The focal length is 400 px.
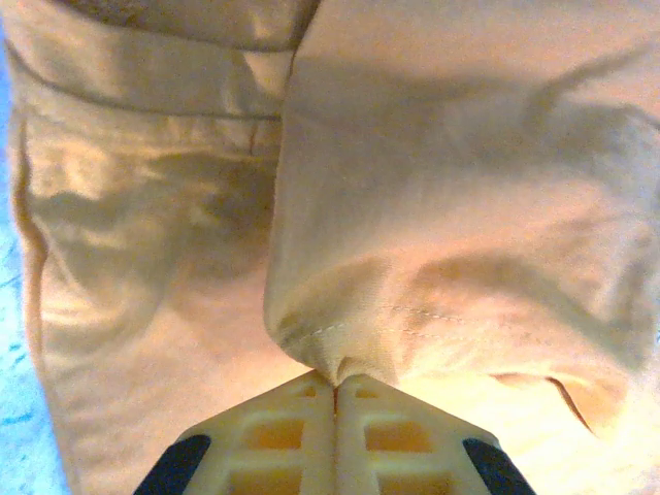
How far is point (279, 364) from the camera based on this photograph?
0.135 meters

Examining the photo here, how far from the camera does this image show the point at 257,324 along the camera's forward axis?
0.409 ft

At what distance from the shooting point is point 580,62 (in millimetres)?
127

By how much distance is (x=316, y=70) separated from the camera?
98mm

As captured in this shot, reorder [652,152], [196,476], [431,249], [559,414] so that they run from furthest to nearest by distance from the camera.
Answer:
[559,414] → [652,152] → [431,249] → [196,476]

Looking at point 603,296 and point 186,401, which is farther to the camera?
point 603,296

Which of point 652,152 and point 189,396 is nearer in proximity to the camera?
point 189,396

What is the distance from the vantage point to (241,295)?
0.118m

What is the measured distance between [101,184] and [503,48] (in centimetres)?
11.4

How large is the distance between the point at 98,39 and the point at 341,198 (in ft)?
0.209

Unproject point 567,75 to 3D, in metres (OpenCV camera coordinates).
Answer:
(0.077, -0.055, 0.128)

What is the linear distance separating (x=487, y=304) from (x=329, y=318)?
6.7 centimetres

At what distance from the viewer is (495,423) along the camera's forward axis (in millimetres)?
201

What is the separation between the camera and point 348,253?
107mm

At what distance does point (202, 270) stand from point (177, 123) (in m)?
0.039

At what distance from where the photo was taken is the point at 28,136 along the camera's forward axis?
8.3 cm

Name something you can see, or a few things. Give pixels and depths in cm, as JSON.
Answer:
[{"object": "yellow tee", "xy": [444, 186], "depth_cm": 11.7}]

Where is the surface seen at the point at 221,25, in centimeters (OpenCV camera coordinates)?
(-2.4, -4.9, 8.8)
